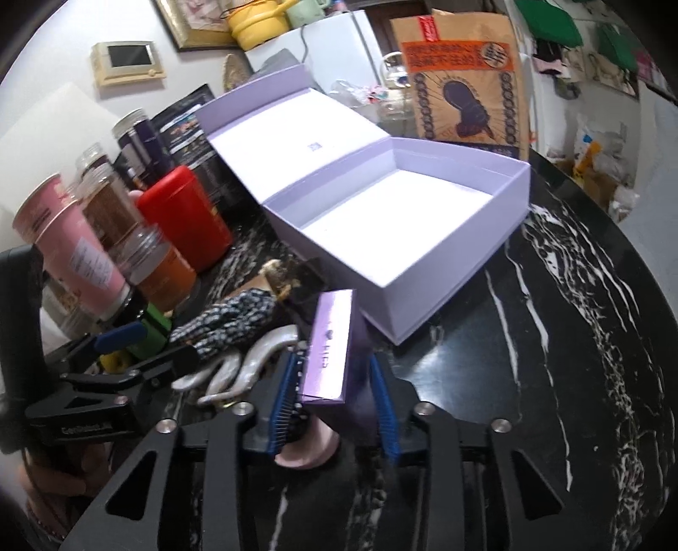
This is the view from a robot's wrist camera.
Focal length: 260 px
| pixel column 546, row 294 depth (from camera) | 0.159 m |
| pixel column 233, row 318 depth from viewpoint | 0.182 m |
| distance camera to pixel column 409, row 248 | 0.245 m |
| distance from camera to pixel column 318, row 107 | 0.368 m |
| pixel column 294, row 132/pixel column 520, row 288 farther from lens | pixel column 294, row 132 |
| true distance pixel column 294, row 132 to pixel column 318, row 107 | 0.083 m |
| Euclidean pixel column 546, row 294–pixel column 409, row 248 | 0.137 m |
